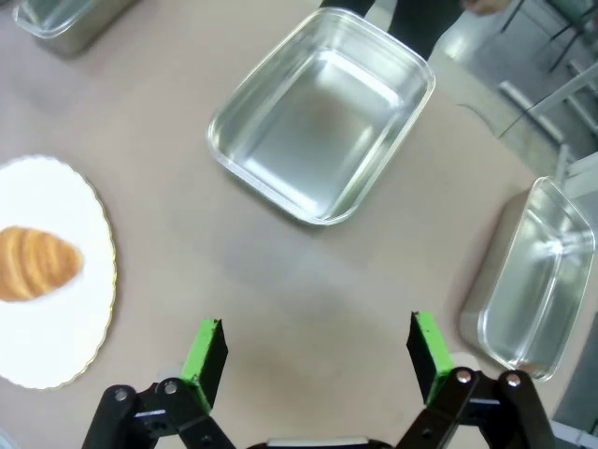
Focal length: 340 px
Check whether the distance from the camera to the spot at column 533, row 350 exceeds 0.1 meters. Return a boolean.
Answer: True
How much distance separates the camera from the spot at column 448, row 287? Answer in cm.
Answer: 29.5 centimeters
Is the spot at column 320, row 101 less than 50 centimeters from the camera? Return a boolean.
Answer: True
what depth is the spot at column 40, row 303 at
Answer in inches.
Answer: 9.6 inches
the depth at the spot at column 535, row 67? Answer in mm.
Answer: 1518 millimeters
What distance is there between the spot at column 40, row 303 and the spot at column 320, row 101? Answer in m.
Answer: 0.331 meters
